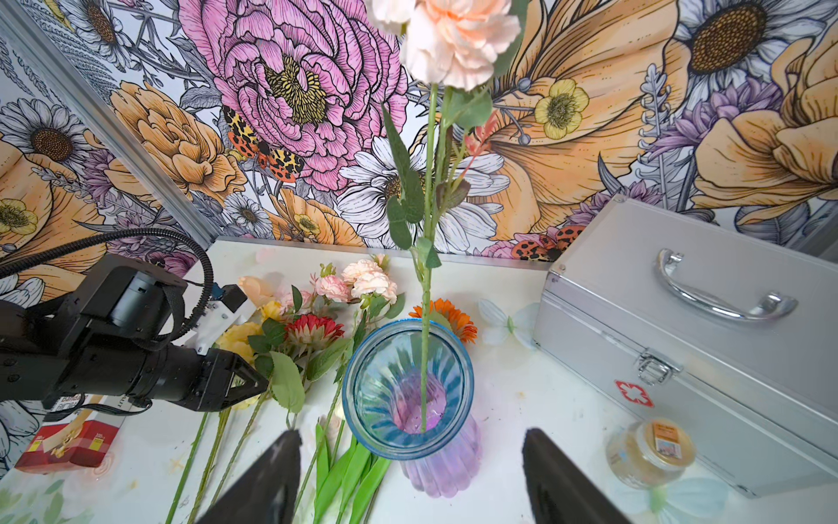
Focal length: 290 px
Relative to the metal box at (734,370), which way is the orange flower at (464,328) in the photo: right or left?
Options: right | left
Answer: left
In relation to the metal box at (734,370), is the vase right or left in the image?
Options: right | left
Answer: left
In camera depth, does carrying the orange flower to the metal box at (734,370) take it farther from the lens or closer to the lens?
Options: farther | closer
Answer: closer
Moving 17 centimetres along the pointing direction, do the gripper's fingertips overshoot the vase?
Options: No | Yes
Answer: Yes
Is the vase located up or down from the metal box at (734,370), as seen in the picture?
Options: up | down
Answer: down
